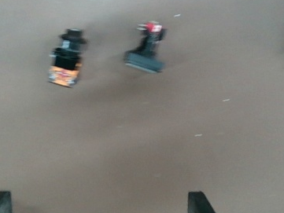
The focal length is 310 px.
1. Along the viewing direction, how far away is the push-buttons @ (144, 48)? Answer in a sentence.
The picture puts the push-buttons @ (144, 48) at a depth of 407 mm.
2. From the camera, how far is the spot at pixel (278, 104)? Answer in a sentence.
From where the picture was taken, the spot at pixel (278, 104) is about 471 mm away.
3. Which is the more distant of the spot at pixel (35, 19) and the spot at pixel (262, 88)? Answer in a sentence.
Between the spot at pixel (35, 19) and the spot at pixel (262, 88), the more distant from the lens is the spot at pixel (262, 88).
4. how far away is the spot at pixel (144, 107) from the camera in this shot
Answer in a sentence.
The spot at pixel (144, 107) sits 456 mm from the camera.
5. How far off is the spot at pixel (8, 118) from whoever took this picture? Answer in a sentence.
Seen from the camera, the spot at pixel (8, 118) lies at a depth of 447 mm.
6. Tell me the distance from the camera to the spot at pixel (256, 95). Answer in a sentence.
The distance between the camera and the spot at pixel (256, 95) comes out to 463 mm.
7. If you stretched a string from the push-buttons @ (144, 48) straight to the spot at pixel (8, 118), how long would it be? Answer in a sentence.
As the crow flies, the push-buttons @ (144, 48) to the spot at pixel (8, 118) is 230 mm.
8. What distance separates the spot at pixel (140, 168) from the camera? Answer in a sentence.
The camera sees the spot at pixel (140, 168) at a depth of 494 mm.
